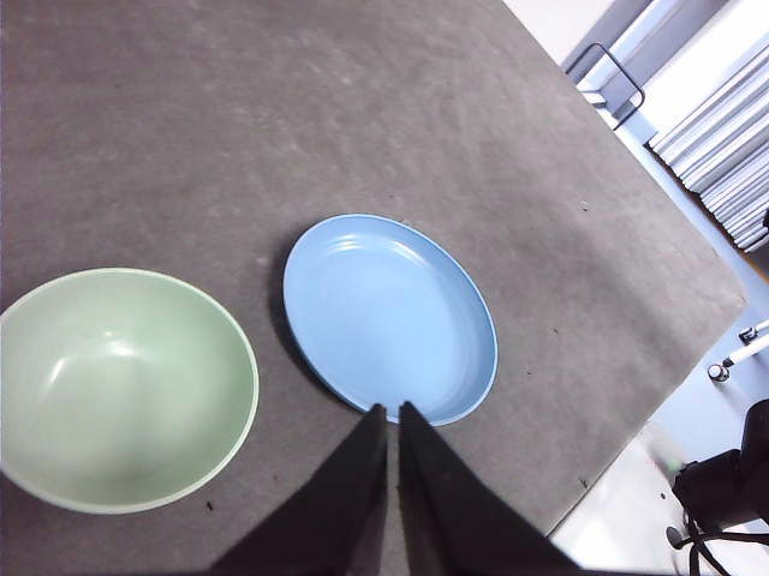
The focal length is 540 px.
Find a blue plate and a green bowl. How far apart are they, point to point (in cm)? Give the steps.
Blue plate: pixel (391, 321), depth ≈ 46.8 cm
Green bowl: pixel (132, 377), depth ≈ 34.4 cm
Difference in the image plane ≈ 16.4 cm
Depth difference = 46.8 − 34.4 = 12.4 cm
Straight-line distance = √(difference in the image plane² + depth difference²) = √(16.4² + 12.4²) = 20.6 cm
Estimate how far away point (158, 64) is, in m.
0.51
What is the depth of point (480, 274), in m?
0.58
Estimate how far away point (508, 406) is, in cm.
49.1
